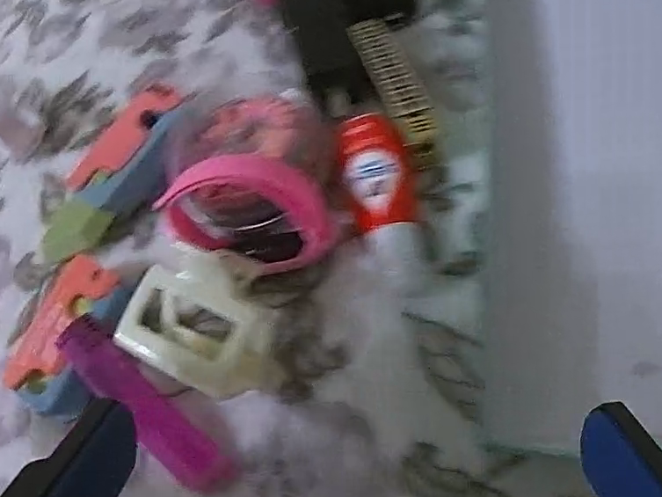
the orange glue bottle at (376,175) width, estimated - 2.5 cm
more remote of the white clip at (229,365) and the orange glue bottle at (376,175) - the orange glue bottle
